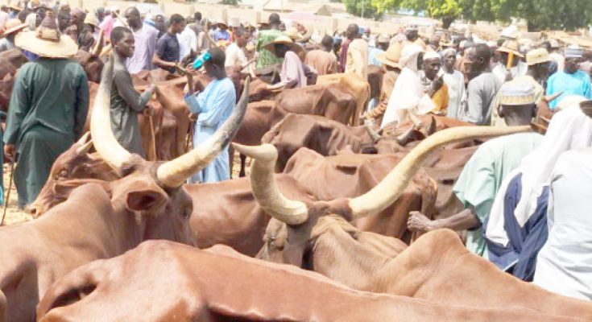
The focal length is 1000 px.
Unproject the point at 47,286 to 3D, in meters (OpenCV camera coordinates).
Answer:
(-0.94, 0.48, 3.81)

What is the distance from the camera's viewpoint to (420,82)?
1212cm

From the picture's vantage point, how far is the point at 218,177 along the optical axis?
9.11m

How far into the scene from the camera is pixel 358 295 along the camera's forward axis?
2633 millimetres

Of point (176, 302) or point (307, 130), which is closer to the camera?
point (176, 302)

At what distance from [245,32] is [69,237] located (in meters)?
18.3

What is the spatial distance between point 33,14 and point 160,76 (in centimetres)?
380

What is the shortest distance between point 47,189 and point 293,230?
212 centimetres

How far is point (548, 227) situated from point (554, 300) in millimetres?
1213

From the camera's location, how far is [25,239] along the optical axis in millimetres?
3883

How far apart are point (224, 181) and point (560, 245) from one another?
3300mm

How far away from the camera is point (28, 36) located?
28.3 ft

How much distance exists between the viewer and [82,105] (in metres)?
8.91

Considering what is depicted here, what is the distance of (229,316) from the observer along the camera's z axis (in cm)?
257

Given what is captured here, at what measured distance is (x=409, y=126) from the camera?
10516mm

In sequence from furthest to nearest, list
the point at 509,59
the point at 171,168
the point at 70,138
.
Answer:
1. the point at 509,59
2. the point at 70,138
3. the point at 171,168

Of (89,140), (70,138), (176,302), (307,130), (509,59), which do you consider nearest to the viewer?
(176,302)

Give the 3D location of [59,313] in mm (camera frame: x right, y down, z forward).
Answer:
(-643, 414, 2727)

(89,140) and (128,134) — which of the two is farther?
(128,134)

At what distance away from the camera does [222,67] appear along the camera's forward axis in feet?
31.3

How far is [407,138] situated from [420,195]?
97.8 inches

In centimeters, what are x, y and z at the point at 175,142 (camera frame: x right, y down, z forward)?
(-154, -23, 1291)

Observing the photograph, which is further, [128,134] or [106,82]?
[128,134]
